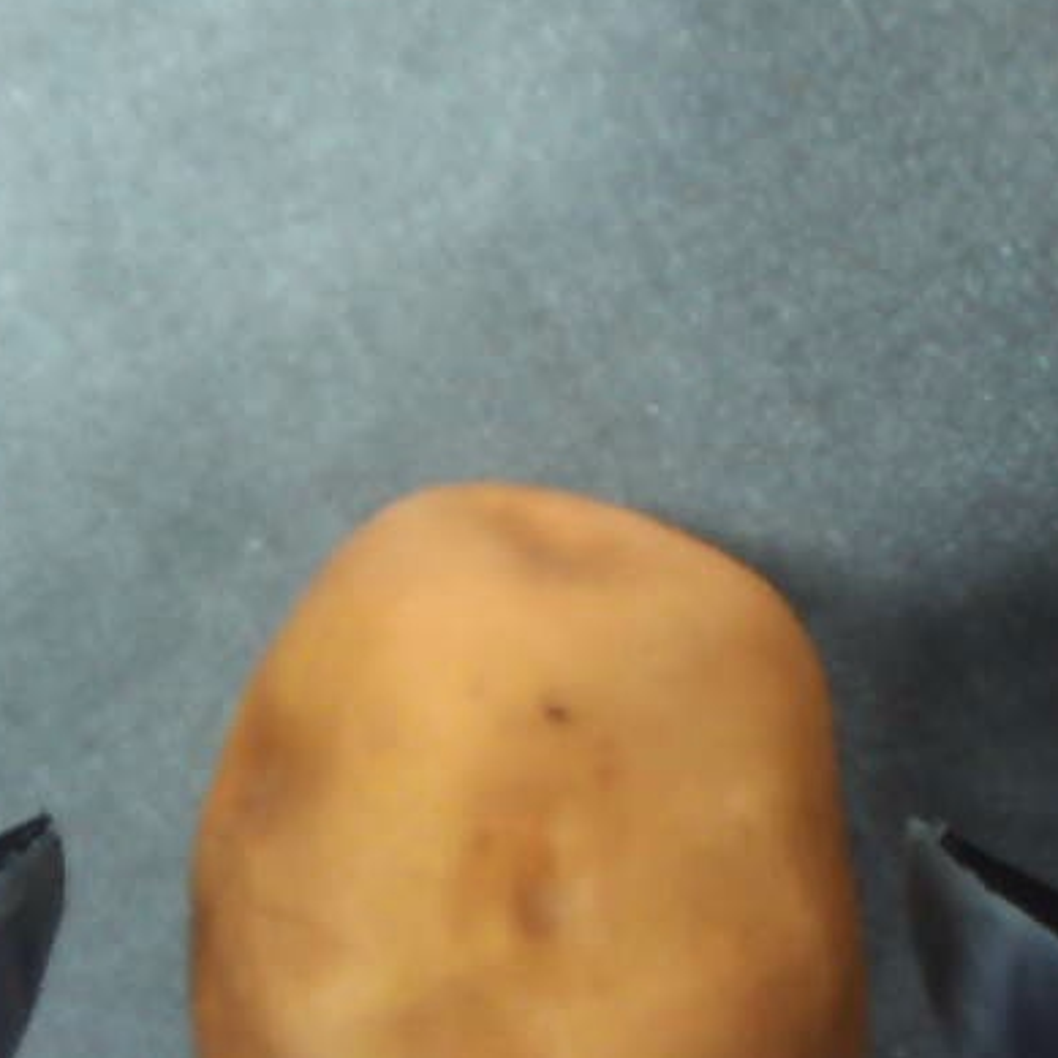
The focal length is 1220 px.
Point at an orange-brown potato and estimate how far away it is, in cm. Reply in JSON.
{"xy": [523, 877], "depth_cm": 9.3}
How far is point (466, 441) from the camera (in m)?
0.156
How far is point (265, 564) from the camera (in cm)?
15.8
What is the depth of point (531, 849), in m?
0.093
